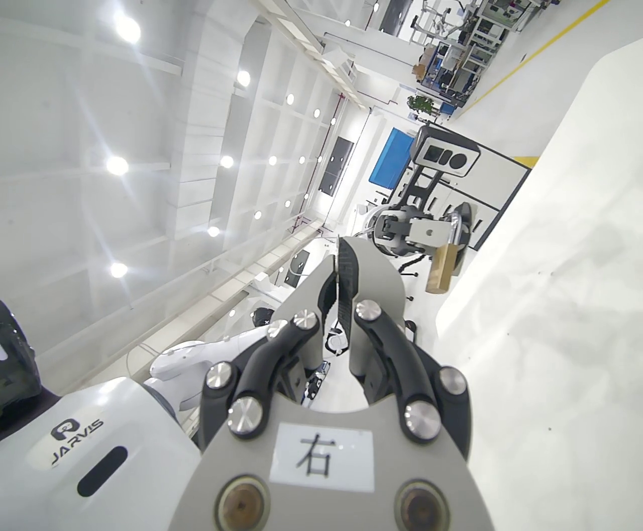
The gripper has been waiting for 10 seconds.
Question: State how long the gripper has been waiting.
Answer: The gripper has been waiting for 10 seconds.

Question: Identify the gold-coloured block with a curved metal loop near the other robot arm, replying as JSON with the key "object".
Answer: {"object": "padlock"}

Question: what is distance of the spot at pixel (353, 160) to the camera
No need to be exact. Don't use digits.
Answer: Six hundred thirty-seven centimetres

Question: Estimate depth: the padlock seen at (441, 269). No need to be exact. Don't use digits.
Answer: Twenty-five centimetres

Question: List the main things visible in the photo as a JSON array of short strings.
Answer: ["robot gripper", "white robot body", "second robot arm", "brass padlock", "white table", "ceiling lights", "blue panel", "green plant"]

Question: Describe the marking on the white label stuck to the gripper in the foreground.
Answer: The white label has a single black Chinese character, 右, on it.

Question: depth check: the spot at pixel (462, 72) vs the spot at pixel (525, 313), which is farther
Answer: The spot at pixel (462, 72)

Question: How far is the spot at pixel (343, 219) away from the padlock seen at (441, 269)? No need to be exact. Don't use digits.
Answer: Six hundred thirty-two centimetres

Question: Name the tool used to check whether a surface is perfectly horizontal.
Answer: A spirit level

